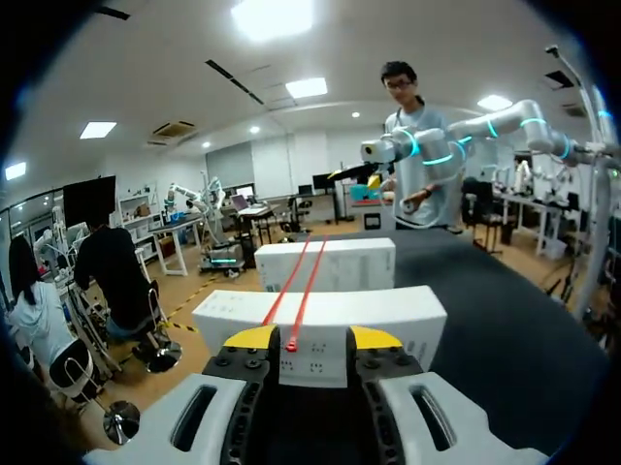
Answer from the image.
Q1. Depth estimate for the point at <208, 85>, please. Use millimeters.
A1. 1871 millimeters

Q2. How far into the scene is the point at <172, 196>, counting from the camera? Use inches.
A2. 86.1 inches

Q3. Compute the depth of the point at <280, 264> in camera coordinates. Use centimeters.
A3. 40.3 centimeters

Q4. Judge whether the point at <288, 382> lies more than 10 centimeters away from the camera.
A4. yep

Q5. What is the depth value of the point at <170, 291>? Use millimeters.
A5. 2125 millimeters

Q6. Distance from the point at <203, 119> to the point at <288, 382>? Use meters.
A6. 4.189 meters

